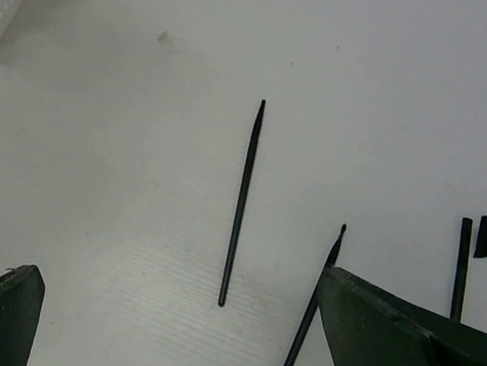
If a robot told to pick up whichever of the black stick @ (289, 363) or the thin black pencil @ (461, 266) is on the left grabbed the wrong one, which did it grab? the thin black pencil
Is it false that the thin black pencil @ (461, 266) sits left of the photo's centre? yes
